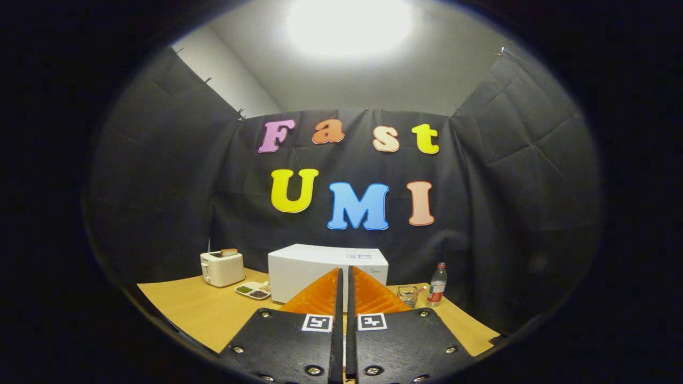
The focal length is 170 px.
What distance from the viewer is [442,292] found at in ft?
1.571

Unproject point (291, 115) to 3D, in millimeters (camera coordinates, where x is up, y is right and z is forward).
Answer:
(778, -452, 1220)

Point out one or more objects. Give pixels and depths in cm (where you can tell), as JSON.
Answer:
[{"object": "table", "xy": [197, 312]}, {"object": "microwave", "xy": [326, 269]}, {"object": "clear glass", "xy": [407, 295]}, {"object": "plastic bottle", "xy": [436, 284], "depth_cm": 49.4}, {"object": "small tray", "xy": [254, 291], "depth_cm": 57.5}, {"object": "toaster", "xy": [222, 268], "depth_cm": 55.1}]

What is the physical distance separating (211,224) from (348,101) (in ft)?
8.041

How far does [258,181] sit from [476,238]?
4.547 ft

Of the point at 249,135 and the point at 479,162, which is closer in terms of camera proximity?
the point at 479,162

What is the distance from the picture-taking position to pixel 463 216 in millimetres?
874

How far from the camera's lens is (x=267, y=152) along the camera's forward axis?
111.9cm

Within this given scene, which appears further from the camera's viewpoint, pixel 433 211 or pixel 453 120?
pixel 453 120

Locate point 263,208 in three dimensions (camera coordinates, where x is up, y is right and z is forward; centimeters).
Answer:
(-7.0, -51.8, 99.9)

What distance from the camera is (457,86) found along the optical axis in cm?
156.7

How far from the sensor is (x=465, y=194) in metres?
0.907

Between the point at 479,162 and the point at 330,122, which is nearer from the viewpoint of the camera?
the point at 479,162

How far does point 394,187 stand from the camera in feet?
3.315

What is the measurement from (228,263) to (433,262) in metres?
1.046

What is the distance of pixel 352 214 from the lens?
978 mm

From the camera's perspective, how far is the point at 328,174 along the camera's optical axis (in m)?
1.054

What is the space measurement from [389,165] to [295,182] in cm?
60.0
